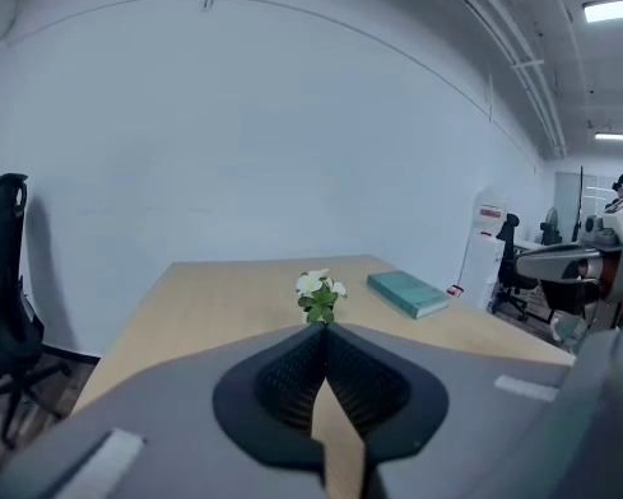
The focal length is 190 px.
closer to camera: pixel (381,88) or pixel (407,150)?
Pixel (381,88).
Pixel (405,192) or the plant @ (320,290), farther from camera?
Pixel (405,192).
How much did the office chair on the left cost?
Can't tell from the photo.
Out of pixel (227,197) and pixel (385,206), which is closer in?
Pixel (227,197).
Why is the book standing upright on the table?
The book isn't standing upright; it is lying flat on the table.
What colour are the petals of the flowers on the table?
The petals are white.
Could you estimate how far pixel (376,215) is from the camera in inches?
41.3 inches.
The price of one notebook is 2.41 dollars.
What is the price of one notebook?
One notebook costs 2.41 dollars.
